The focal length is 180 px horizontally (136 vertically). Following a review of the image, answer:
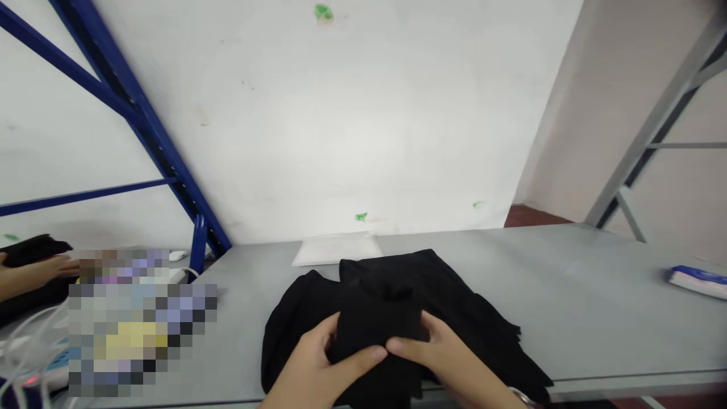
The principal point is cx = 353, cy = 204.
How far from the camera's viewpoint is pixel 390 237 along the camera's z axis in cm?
54.7

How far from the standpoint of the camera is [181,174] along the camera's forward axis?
446 millimetres

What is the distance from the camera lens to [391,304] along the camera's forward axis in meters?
0.175

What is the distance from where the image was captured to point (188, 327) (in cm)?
32.9

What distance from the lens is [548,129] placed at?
74.55 inches

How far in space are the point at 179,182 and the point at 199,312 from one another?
384mm

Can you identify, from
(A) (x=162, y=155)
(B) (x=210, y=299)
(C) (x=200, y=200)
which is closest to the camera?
(B) (x=210, y=299)

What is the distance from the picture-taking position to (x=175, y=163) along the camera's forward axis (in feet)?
1.406

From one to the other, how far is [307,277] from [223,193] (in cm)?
36.6

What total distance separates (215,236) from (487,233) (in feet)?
2.677

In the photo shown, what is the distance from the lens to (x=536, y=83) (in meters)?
0.374

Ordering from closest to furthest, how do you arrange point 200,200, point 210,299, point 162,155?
point 210,299, point 162,155, point 200,200

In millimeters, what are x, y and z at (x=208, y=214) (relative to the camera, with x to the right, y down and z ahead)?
(-408, 38, 512)

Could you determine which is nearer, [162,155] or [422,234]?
[162,155]

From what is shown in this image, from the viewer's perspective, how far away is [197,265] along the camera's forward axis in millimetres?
483

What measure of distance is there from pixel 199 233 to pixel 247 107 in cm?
44.1

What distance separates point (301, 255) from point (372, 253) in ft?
0.580

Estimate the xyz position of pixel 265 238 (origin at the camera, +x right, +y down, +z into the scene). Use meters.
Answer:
(-0.265, 0.138, 0.549)

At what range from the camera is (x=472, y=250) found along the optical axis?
481 millimetres

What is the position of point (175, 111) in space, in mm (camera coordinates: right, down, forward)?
(-377, -262, 386)

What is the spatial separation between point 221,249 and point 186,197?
227 millimetres
